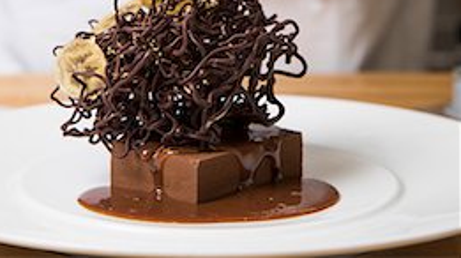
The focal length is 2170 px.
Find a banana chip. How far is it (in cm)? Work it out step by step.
Pixel: (80, 66)
Opposite edges: (75, 98), (85, 39)
Size in the image = √((85 - 75)² + (98 - 39)²) = 60 px
Actual size ≈ 2.6 cm
Distance from the camera = focal length × actual size / size in the image = 2170 × 2.6 / 60 = 94.0 cm
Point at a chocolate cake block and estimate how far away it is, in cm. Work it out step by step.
Pixel: (209, 166)
Opposite edges: (112, 179), (301, 154)
Size in the image = √((301 - 112)² + (179 - 154)²) = 191 px
Actual size ≈ 7.9 cm
Distance from the camera = focal length × actual size / size in the image = 2170 × 7.9 / 191 = 89.8 cm
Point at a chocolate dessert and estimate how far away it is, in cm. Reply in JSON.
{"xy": [188, 98], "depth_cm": 91.9}
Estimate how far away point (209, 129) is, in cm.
91.5
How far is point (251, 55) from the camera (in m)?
0.937
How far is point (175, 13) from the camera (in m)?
0.946
